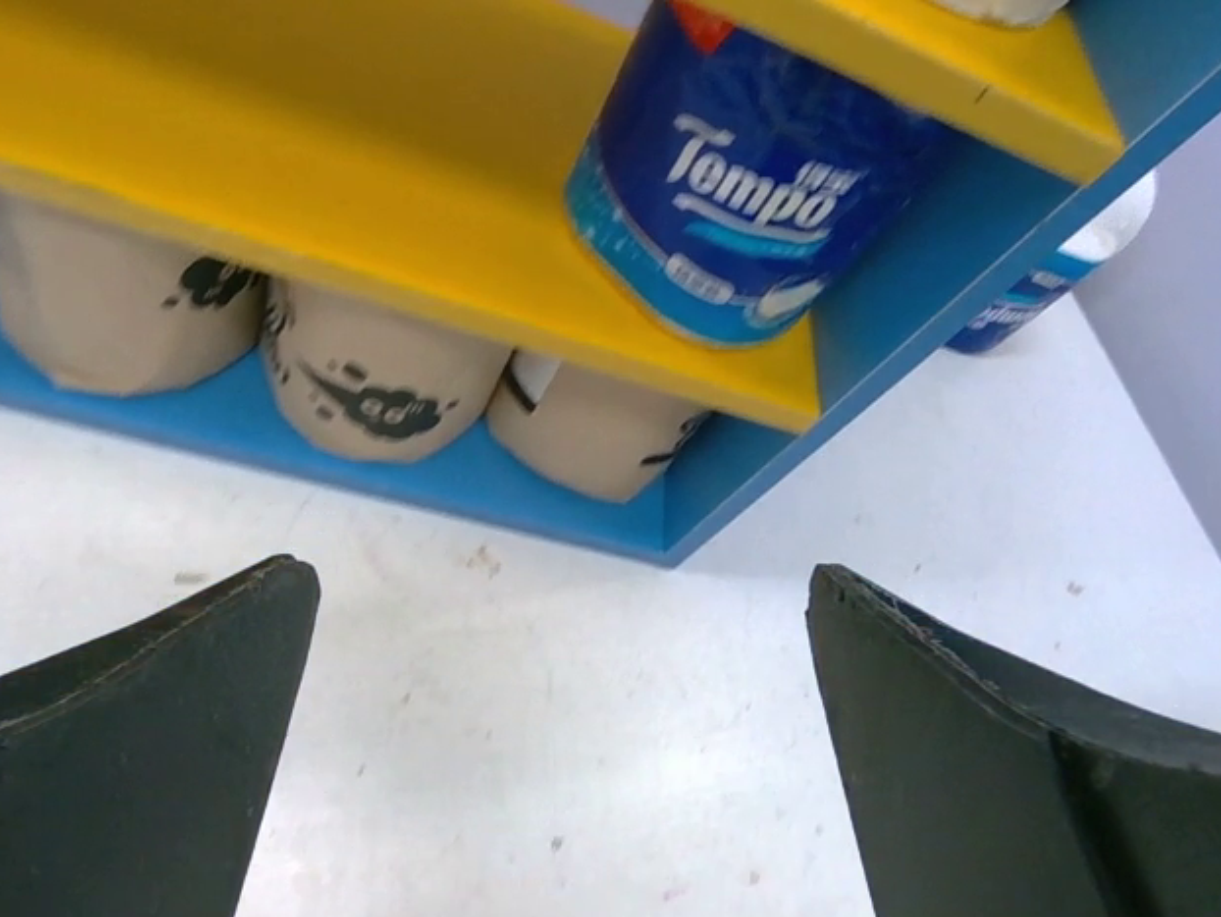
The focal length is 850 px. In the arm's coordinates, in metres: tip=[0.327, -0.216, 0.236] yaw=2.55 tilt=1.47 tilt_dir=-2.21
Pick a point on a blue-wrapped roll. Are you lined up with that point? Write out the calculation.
Blue-wrapped roll: at (750, 167)
Where the gripper would land, going straight down: (339, 817)
Offset right in the image: about 0.059 m
Offset up in the image: about 0.148 m
Image right, in the arm's axes = (cos(yaw), sin(yaw)) = (cos(2.55), sin(2.55)) = (-0.830, 0.558)
Image up, in the arm's axes = (-sin(yaw), cos(yaw)) = (-0.558, -0.830)
Move = offset right * image right + offset up * image up = 0.059 * (-0.830, 0.558) + 0.148 * (-0.558, -0.830) = (-0.132, -0.090) m
New position = tip + move = (0.327, -0.216) + (-0.132, -0.090) = (0.195, -0.306) m
Length of the move = sqrt((-0.132)^2 + (-0.090)^2) = 0.160 m
Lined up (within 0.02 m)? 0.160 >= 0.02, so no
